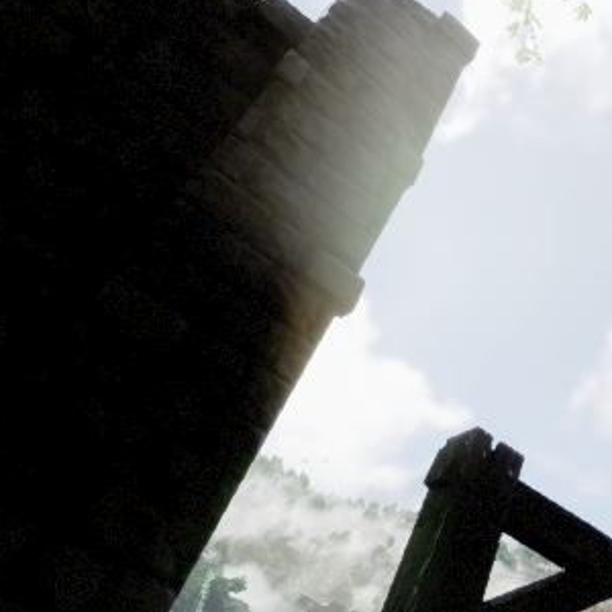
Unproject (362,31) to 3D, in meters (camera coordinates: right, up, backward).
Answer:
(0.52, 2.37, -5.56)

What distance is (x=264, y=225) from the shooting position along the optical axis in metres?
4.58

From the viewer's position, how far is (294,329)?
443 centimetres

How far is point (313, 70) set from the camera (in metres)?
5.19

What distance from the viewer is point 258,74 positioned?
215 inches

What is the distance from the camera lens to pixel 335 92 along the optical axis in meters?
5.21

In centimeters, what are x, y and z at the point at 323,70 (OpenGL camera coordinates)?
(18, 190, -523)

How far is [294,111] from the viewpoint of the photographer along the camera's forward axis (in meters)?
4.98

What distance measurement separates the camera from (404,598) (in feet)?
8.69

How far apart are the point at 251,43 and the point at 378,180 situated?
1611 millimetres

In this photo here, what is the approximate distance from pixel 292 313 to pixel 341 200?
1012 millimetres

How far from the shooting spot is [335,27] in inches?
214

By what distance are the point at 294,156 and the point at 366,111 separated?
2.83ft

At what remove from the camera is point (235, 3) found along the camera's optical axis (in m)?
5.60

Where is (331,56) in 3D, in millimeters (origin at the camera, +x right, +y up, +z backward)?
(245, 2049, -5320)
